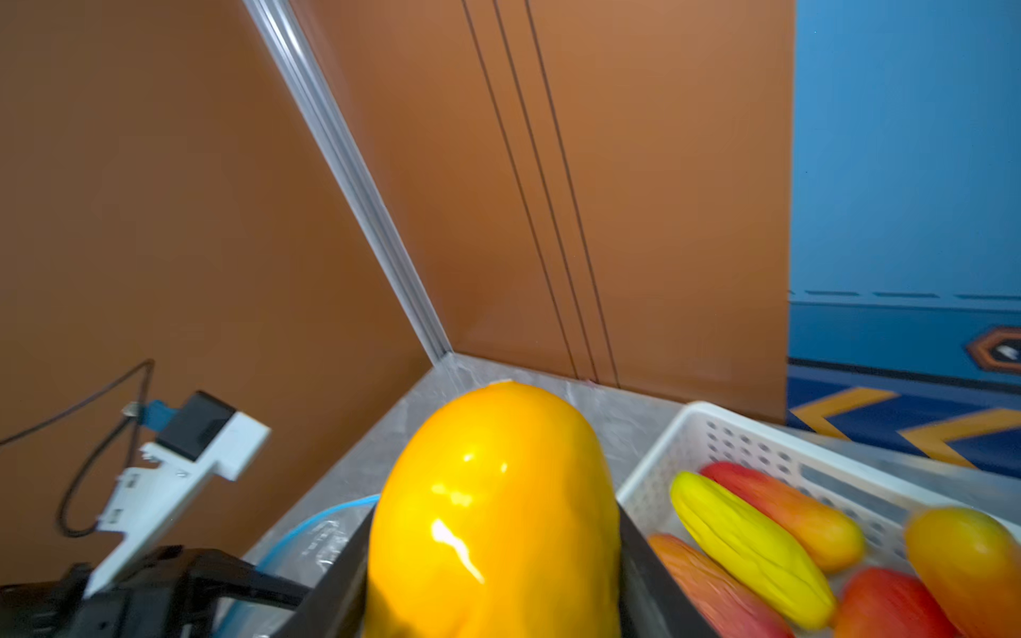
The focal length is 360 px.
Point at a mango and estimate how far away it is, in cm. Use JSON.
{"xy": [496, 513], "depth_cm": 6.6}
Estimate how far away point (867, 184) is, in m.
0.273
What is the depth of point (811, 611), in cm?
25.1
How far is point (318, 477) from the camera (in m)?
0.653
